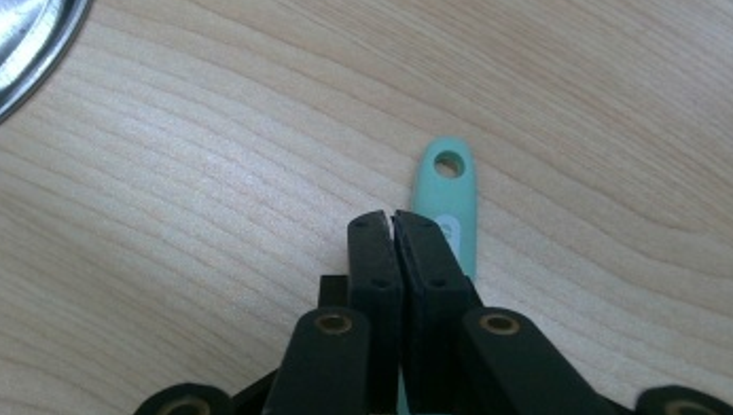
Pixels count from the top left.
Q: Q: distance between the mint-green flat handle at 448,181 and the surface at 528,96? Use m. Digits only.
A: 0.042
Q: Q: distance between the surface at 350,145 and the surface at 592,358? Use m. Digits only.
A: 0.083
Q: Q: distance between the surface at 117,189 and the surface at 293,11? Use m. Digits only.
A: 0.071
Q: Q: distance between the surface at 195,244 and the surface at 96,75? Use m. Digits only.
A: 0.058
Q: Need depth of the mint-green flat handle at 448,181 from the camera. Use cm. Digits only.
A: 11.4
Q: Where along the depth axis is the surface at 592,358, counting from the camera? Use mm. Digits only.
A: 117
